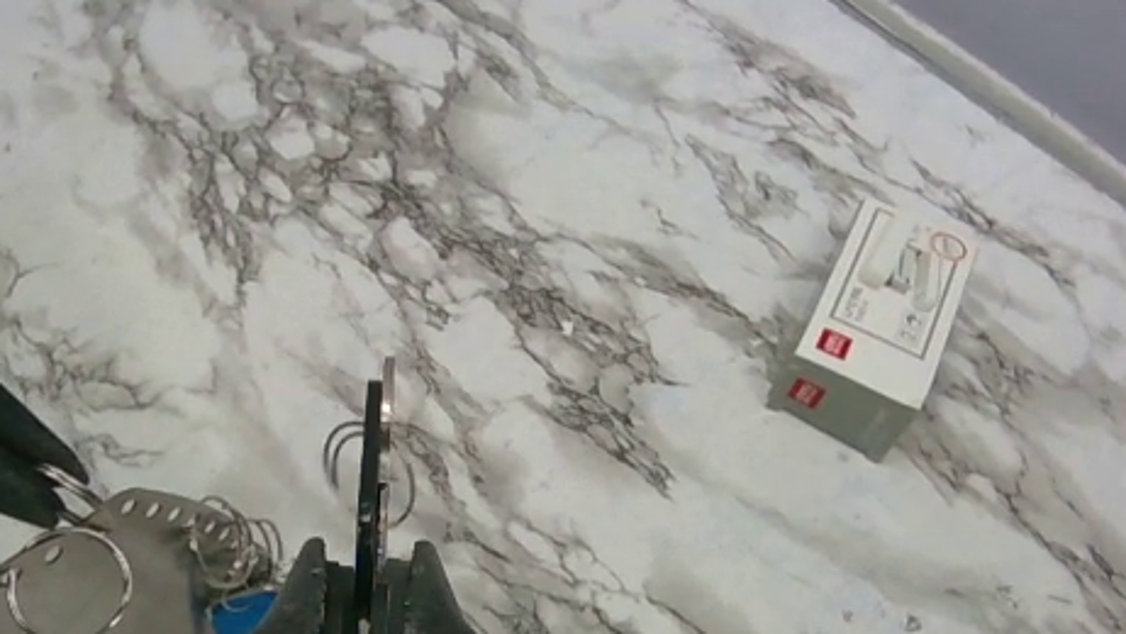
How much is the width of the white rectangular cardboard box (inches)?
2.1
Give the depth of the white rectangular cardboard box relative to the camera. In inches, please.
15.1
